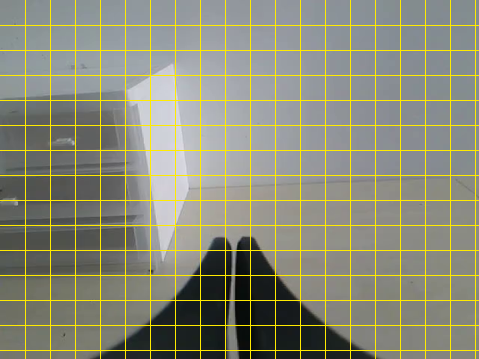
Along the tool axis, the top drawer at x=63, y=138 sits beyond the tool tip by 0.314 m.
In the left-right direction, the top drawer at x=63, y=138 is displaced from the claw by 0.198 m left.
